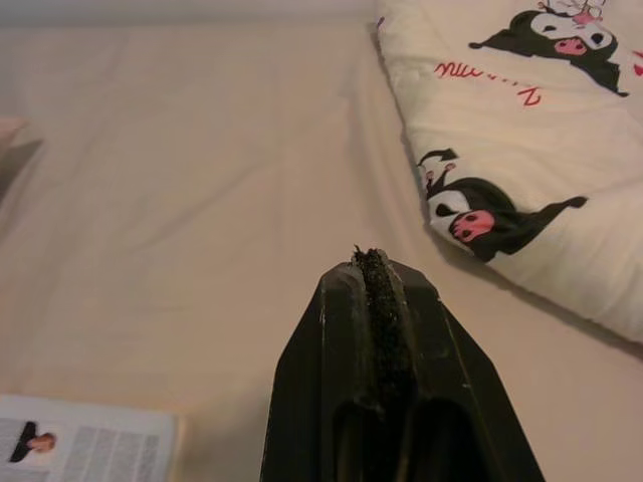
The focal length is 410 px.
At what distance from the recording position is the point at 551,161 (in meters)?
0.45

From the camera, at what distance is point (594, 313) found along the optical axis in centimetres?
35.3

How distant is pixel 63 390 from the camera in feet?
1.23

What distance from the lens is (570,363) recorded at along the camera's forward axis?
36.3 centimetres

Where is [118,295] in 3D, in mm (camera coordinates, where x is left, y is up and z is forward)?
(209, -59, 431)

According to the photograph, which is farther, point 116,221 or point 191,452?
point 116,221

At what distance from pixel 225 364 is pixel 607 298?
0.33 metres

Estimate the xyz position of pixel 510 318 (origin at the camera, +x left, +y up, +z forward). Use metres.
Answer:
(-0.181, -0.075, 0.389)

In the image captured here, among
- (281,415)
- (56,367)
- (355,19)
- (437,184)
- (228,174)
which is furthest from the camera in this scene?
(355,19)

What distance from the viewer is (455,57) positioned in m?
0.58

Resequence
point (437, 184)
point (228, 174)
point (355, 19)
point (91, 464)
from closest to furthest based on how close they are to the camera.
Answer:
point (91, 464)
point (437, 184)
point (228, 174)
point (355, 19)

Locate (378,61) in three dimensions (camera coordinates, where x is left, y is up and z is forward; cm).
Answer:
(-9.5, 28.6, 66.5)

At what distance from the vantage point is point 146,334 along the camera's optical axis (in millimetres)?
404

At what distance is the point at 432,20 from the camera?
63.5 centimetres

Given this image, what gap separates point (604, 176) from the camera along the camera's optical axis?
431 mm

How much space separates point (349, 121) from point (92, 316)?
401 mm

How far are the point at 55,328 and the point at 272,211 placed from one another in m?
0.25

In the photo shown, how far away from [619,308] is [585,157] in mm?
189

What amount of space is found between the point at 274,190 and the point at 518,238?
0.926ft

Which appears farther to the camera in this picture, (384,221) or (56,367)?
(384,221)

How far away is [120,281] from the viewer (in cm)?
44.1

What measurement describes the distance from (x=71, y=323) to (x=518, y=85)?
59.3 cm

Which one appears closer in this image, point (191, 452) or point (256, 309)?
point (191, 452)
